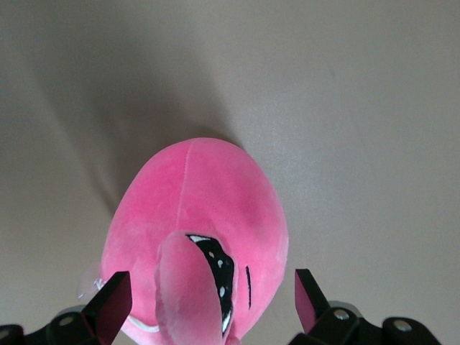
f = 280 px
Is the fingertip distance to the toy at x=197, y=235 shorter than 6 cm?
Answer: Yes.
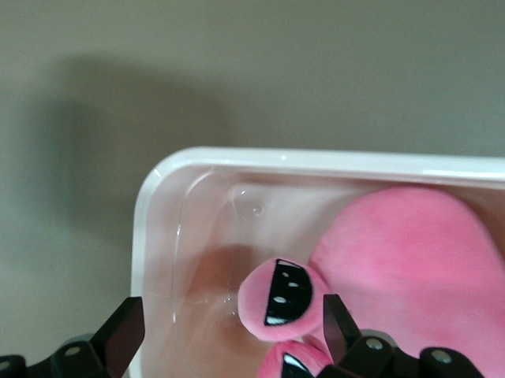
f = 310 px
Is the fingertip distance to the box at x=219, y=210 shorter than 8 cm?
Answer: No.
